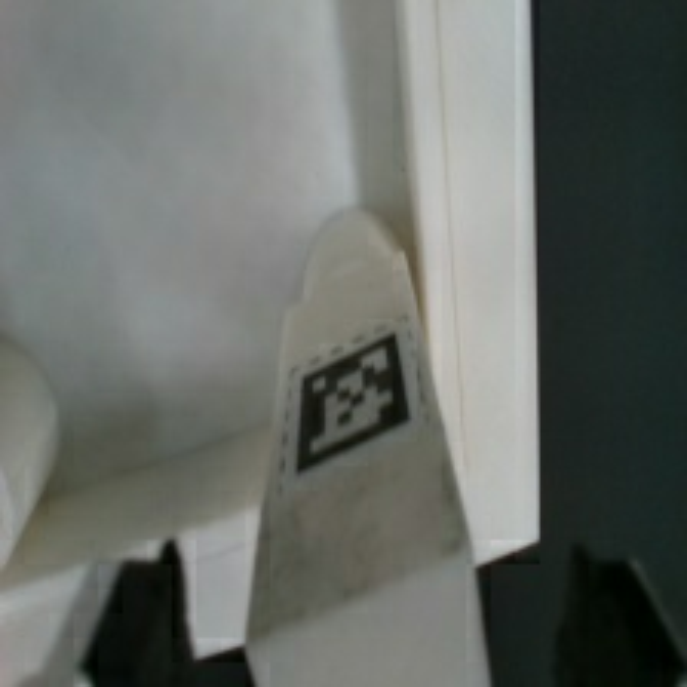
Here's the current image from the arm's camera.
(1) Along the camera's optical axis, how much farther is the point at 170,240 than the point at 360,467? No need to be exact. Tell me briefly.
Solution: Looks like 7 cm.
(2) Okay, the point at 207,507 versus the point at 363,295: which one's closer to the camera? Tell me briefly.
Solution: The point at 363,295 is the nearer one.
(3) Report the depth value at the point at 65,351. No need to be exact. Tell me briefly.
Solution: Approximately 15 cm.
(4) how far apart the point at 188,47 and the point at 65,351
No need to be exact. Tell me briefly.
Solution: Just about 7 cm.
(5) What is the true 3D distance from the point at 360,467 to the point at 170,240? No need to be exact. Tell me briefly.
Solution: They're about 9 cm apart.
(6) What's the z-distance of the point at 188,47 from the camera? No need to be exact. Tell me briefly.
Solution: The depth is 13 cm.
